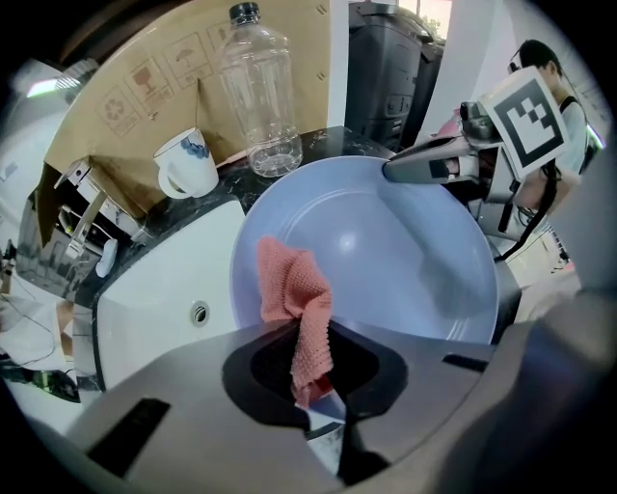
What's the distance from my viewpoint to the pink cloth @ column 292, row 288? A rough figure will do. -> About 11 cm.
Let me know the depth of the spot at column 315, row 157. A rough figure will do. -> The camera is 23 cm from the spot at column 315, row 157.
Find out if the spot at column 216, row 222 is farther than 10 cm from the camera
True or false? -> True.
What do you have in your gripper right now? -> My gripper is holding a pink textured cloth.
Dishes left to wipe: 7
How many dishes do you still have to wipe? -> 7 dishes
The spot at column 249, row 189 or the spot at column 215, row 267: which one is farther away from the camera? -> The farther one is the spot at column 249, row 189.
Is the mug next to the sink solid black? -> No, it's white with a blue design.
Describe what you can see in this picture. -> A gripper holds a pink cloth by a large bluish plate and a white sink, with a mug, a clear plastic bottle and cardboard behind them, and another gripper with a square marker on the right.
